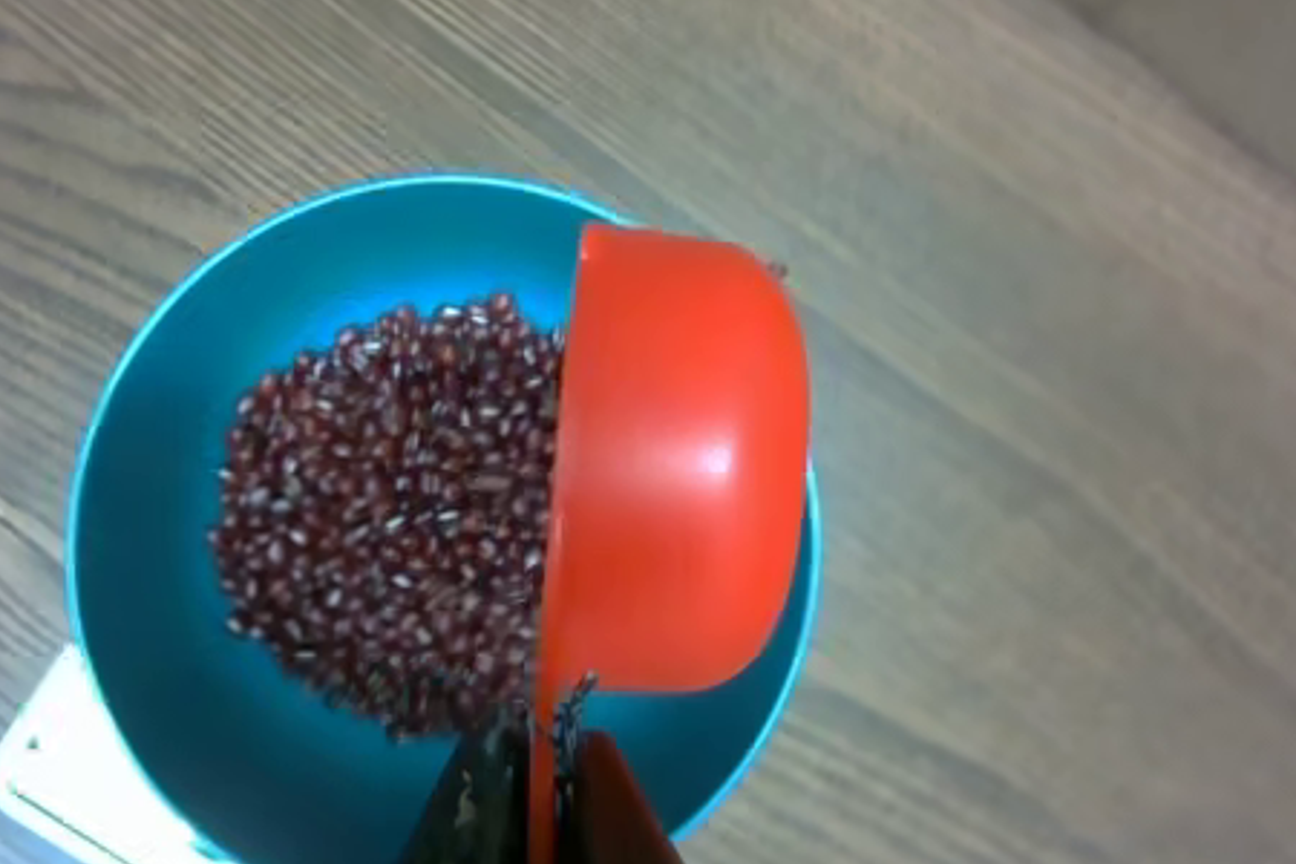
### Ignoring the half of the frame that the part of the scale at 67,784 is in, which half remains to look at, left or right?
right

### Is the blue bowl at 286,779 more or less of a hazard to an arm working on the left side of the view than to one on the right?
more

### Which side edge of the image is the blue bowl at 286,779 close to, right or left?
left

